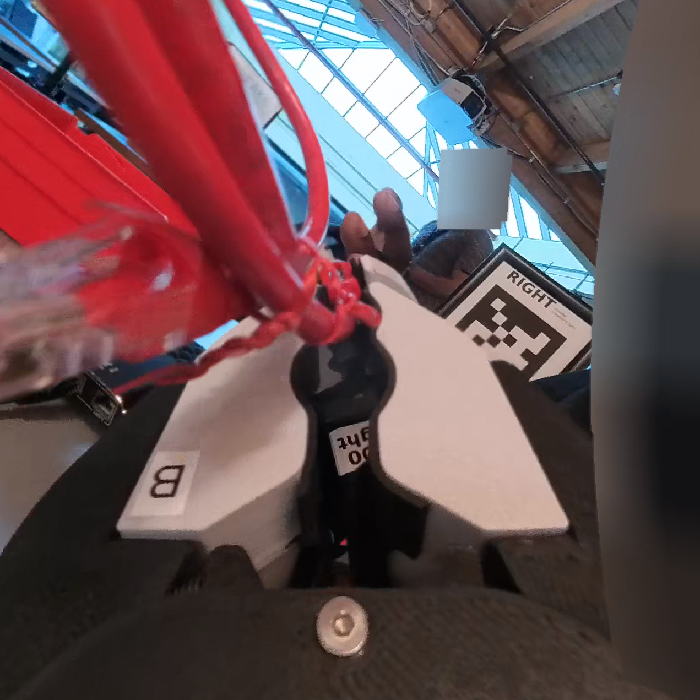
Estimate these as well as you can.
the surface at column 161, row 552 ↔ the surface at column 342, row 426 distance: 8.2 in.
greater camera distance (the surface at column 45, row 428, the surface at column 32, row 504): The surface at column 45, row 428.
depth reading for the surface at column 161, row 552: 2.5 in.
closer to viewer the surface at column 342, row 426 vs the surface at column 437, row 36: The surface at column 342, row 426.
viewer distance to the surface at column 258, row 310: 2.9 in.
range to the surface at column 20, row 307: 2.1 in.
